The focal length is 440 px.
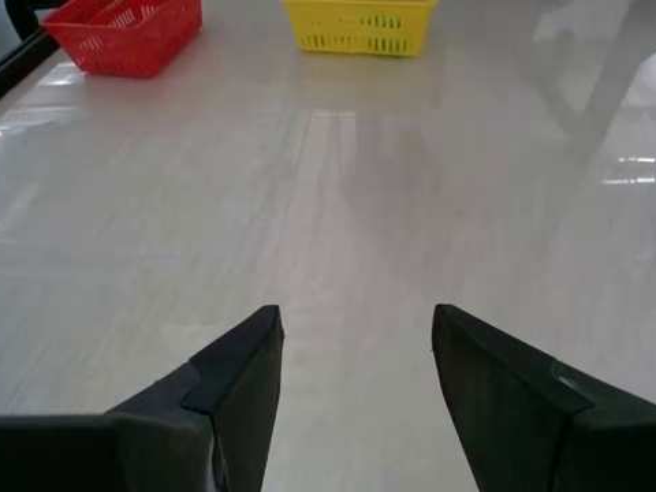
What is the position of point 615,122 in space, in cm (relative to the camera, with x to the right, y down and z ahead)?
(23.5, -10.1, 36.6)

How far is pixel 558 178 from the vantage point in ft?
1.062

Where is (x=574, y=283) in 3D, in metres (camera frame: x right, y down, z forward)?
(0.144, 0.022, 0.261)

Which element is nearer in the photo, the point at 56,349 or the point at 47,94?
the point at 56,349

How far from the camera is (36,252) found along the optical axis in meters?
0.285

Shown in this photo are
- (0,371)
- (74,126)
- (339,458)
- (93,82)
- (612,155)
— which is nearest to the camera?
(339,458)

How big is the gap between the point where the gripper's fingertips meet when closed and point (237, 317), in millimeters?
152

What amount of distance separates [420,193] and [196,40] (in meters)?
0.355

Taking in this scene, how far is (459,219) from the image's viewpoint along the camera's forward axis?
29.9cm

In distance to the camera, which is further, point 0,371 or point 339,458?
point 0,371

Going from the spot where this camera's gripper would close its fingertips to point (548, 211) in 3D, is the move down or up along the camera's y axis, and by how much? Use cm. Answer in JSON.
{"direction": "up", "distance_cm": 4.4}

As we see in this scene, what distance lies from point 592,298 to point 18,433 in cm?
28.0

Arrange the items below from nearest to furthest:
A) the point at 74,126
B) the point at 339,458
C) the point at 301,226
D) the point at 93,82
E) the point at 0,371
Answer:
the point at 339,458
the point at 0,371
the point at 301,226
the point at 74,126
the point at 93,82

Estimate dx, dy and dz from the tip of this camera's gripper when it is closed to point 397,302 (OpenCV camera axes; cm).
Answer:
(3.2, 1.2, 14.5)

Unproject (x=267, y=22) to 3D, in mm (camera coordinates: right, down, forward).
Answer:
(-74, -273, 540)

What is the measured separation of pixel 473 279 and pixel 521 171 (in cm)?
11.4

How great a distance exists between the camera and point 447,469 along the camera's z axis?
0.191m

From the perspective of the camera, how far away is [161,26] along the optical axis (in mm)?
445

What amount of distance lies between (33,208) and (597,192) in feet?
1.325

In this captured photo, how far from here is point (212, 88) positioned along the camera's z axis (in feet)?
1.417

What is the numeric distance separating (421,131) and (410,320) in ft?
0.607

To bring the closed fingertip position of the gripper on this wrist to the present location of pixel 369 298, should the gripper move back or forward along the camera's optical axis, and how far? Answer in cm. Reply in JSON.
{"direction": "forward", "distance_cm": 14.7}

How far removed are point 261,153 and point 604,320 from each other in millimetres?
259

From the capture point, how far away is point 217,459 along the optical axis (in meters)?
0.061

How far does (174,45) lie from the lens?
18.74 inches

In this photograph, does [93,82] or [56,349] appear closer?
[56,349]

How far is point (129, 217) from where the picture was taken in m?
0.307
